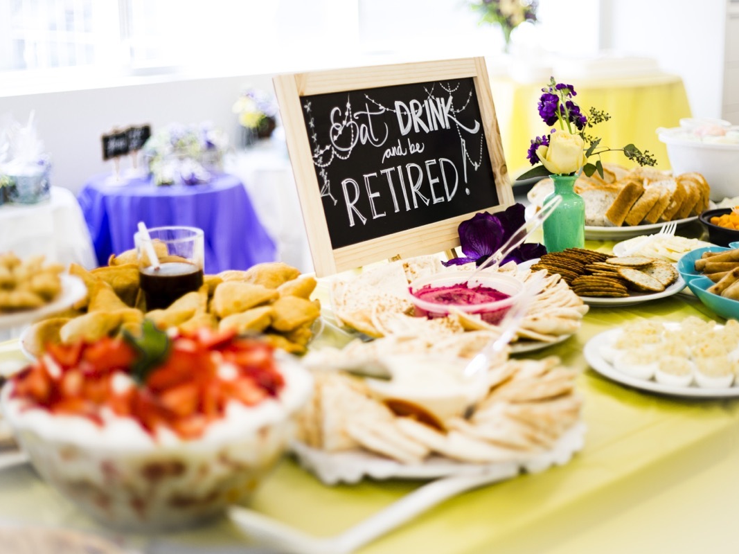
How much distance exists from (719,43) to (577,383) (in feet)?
14.8

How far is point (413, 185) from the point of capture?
4.76ft

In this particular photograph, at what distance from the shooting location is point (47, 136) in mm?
4238

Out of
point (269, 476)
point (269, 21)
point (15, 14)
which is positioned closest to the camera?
point (269, 476)

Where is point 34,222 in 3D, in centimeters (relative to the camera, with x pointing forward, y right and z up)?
(313, -137, 22)

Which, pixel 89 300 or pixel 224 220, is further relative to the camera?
pixel 224 220

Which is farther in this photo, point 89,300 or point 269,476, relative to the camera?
point 89,300

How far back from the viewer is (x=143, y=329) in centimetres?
67

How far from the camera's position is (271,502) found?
76 centimetres

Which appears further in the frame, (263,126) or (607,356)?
(263,126)

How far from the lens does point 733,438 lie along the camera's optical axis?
93 centimetres

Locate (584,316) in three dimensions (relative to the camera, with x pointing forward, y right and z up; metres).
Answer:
(1.27, 0.36, -0.07)

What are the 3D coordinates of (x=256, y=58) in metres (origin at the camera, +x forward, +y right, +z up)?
(5.20, -0.77, 1.49)

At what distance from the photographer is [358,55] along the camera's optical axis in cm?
547

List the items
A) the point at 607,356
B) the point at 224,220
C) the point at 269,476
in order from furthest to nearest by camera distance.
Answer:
the point at 224,220, the point at 607,356, the point at 269,476

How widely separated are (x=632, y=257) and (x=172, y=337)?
3.13 feet

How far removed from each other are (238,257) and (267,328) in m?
2.77

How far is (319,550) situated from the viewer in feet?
2.10

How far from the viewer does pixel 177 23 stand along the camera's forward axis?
16.0 ft

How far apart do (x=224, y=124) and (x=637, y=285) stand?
157 inches

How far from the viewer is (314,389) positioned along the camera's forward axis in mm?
803

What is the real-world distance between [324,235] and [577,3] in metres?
5.16

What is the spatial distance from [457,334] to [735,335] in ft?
1.26
